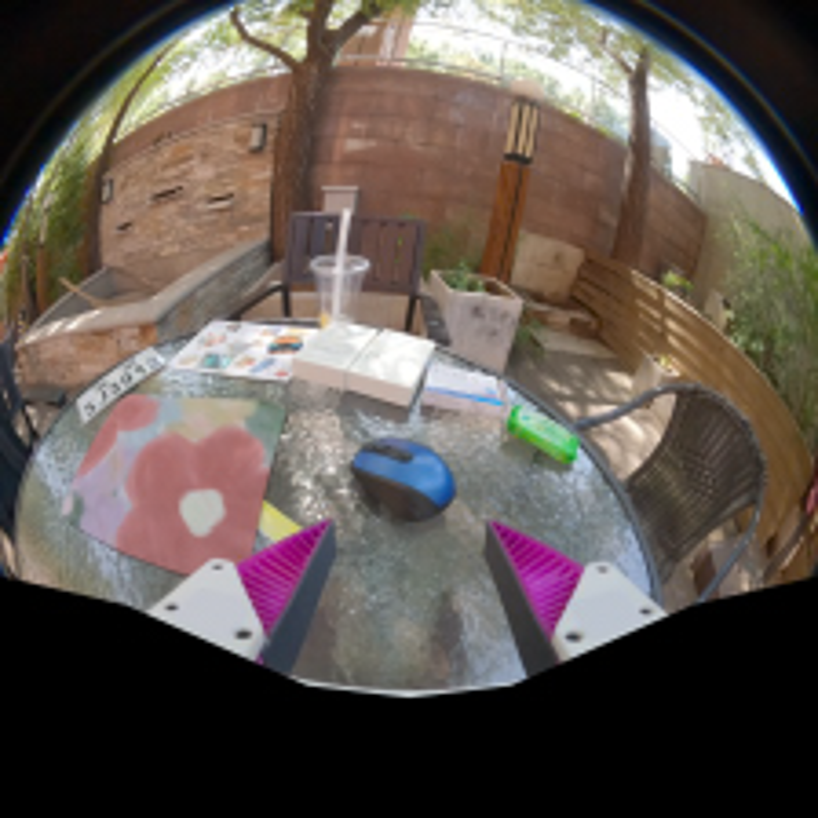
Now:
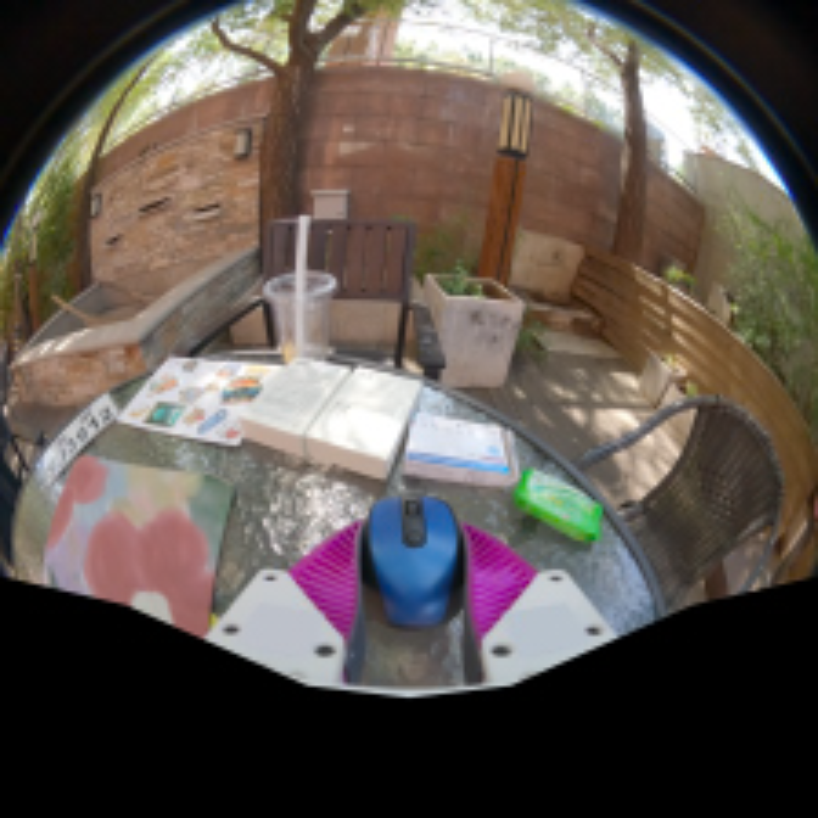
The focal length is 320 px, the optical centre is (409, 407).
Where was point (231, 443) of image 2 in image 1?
[282, 379]
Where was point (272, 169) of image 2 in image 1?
[285, 164]
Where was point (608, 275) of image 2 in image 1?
[606, 279]
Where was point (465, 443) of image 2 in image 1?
[469, 385]
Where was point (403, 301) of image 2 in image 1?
[411, 292]
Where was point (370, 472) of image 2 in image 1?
[396, 400]
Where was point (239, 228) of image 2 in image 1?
[250, 219]
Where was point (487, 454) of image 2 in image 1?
[486, 394]
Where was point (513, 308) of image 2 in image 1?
[512, 304]
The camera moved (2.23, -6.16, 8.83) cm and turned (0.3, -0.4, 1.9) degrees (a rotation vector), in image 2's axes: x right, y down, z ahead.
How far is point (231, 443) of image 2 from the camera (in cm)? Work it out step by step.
Match in image 1: (282, 379)
Lens distortion: too large to triangulate
Depth ≈ 28.0 cm
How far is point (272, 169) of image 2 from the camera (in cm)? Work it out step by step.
Match in image 1: (285, 164)
Lens distortion: too large to triangulate
Depth ≈ 192.9 cm
